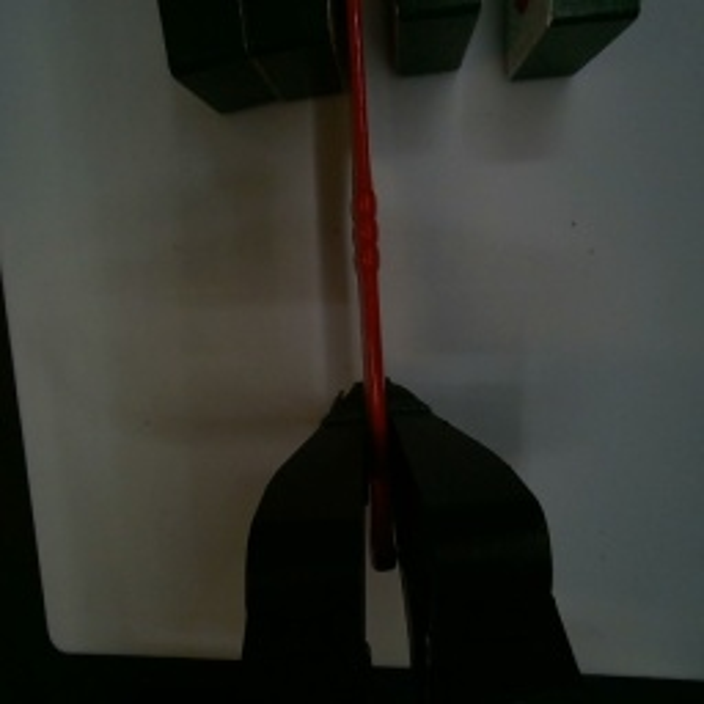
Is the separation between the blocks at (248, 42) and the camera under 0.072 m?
no

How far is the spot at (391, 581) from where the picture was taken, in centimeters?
15.8 cm

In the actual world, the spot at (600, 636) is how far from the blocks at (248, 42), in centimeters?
18.5 cm

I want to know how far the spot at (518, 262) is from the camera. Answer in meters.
0.141 m

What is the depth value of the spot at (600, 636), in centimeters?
15.6 cm

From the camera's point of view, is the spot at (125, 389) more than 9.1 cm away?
yes

